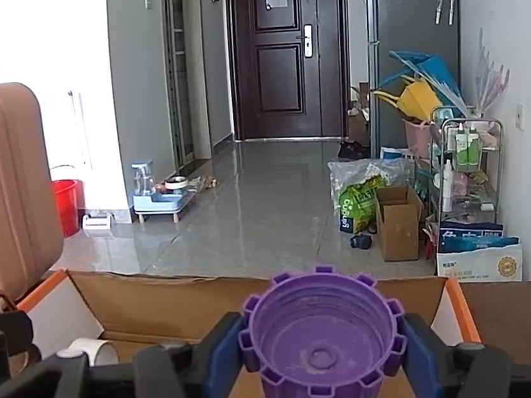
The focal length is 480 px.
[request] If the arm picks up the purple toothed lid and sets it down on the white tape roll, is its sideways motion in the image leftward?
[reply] yes
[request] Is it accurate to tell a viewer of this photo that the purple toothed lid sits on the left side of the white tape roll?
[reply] no
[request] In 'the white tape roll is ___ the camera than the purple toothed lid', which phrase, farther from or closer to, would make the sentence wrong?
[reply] closer to
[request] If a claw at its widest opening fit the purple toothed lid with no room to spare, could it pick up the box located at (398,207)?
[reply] no
